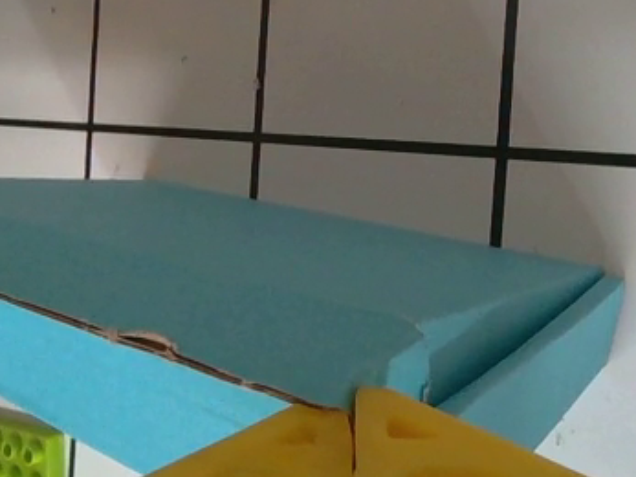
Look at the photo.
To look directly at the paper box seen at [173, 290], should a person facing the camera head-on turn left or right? right
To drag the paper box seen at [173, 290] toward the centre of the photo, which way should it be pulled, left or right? right
